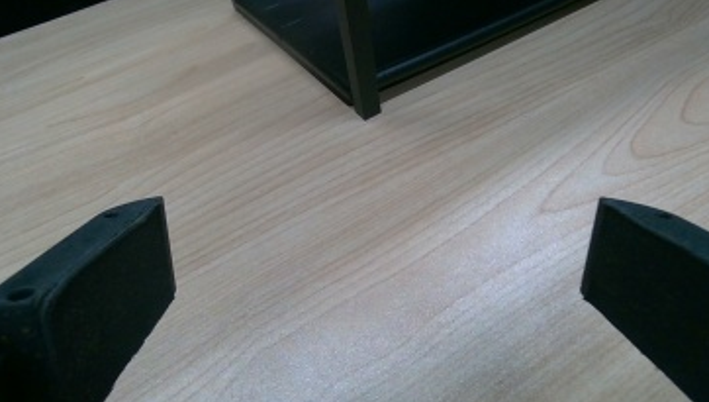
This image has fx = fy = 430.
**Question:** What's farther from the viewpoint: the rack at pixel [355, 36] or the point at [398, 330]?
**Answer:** The rack at pixel [355, 36]

